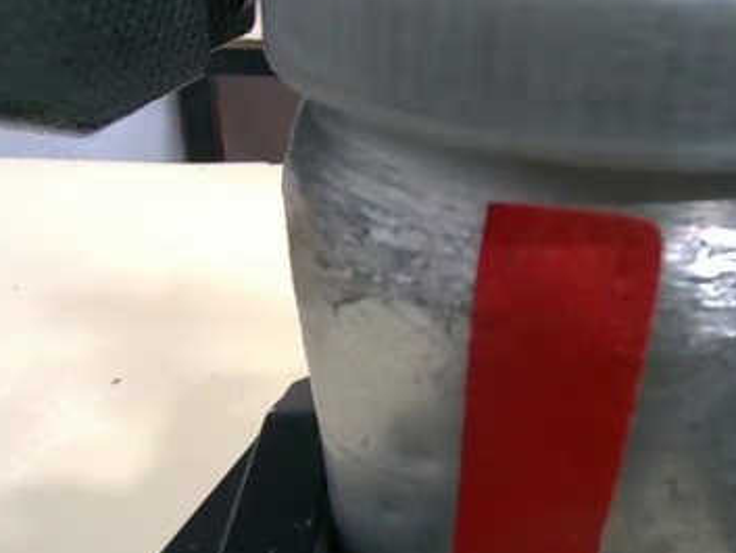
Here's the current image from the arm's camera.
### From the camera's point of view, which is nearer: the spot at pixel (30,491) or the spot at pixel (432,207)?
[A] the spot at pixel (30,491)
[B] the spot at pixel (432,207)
B

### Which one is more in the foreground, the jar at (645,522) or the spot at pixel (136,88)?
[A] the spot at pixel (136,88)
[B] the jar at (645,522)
B

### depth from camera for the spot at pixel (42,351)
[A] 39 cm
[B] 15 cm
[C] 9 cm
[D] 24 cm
A

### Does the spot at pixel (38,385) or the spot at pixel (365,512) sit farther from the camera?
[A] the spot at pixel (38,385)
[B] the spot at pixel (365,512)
A

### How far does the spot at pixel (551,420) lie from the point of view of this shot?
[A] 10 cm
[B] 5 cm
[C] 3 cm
B

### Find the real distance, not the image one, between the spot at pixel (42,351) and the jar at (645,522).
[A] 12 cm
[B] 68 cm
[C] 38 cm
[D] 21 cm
C

